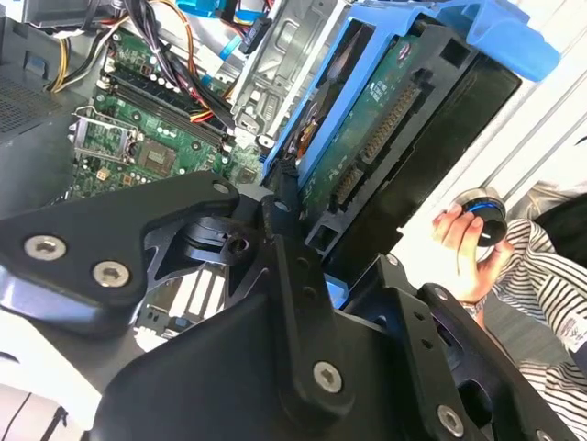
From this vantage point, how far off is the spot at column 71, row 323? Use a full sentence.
Seen from the camera, the spot at column 71, row 323 lies at a depth of 61 millimetres.
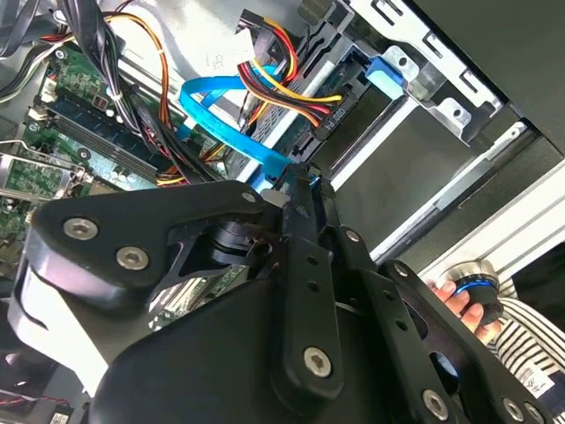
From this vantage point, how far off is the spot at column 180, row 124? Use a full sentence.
Seen from the camera, the spot at column 180, row 124 lies at a depth of 283 millimetres.
